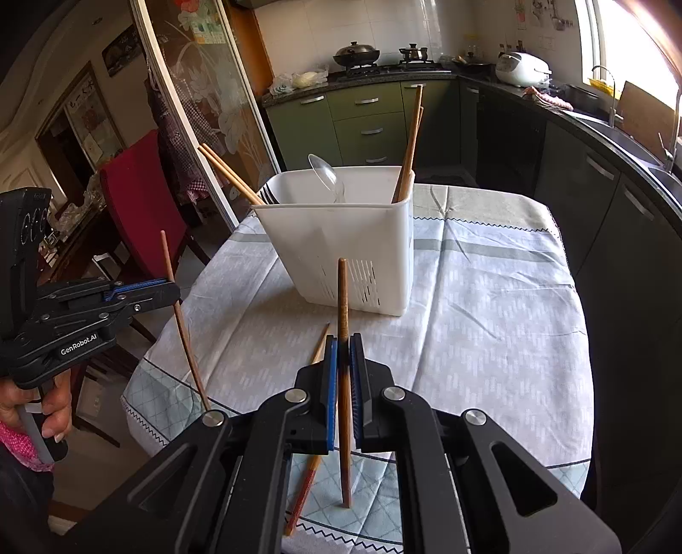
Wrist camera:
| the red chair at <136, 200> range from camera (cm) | 77 |
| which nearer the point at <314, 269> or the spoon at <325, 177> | spoon at <325, 177> |
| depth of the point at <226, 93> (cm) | 97 |
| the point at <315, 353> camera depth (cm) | 29 |
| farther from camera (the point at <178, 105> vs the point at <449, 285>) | point at <178, 105> |
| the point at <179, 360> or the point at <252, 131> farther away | point at <252, 131> |
